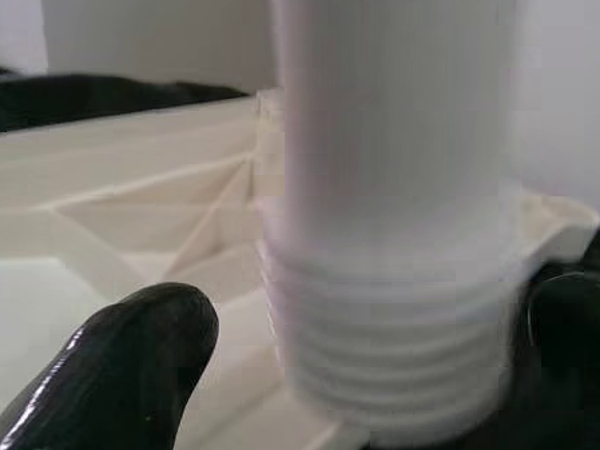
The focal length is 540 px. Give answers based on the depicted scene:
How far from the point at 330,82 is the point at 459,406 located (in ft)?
0.175

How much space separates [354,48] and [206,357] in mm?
56

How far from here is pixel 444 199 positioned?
7.8 cm

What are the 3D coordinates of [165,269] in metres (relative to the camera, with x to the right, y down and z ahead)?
(-0.074, 0.025, 0.300)

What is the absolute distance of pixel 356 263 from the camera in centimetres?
7.8

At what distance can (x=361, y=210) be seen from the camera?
0.257ft

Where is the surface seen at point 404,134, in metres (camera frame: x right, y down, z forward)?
(0.015, -0.013, 0.075)

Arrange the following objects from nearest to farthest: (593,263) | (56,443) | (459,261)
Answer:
(56,443), (459,261), (593,263)

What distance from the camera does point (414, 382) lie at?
8.0 cm

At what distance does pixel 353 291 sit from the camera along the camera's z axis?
0.077 metres

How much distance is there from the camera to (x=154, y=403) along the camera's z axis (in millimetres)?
74

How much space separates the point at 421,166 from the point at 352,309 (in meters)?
0.023

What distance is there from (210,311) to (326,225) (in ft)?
0.094

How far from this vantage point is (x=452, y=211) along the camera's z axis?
0.257 ft

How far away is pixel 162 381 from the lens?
7.7 centimetres

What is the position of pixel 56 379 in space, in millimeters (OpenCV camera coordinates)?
(-29, 18, 64)

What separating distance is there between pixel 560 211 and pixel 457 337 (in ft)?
1.290

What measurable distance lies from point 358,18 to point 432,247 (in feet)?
0.109

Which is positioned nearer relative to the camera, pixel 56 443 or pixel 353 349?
pixel 56 443

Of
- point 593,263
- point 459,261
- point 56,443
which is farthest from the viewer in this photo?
point 593,263

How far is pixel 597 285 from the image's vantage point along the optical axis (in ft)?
0.274

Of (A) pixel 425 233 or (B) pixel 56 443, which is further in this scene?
(A) pixel 425 233

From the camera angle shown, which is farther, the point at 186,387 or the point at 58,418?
the point at 186,387
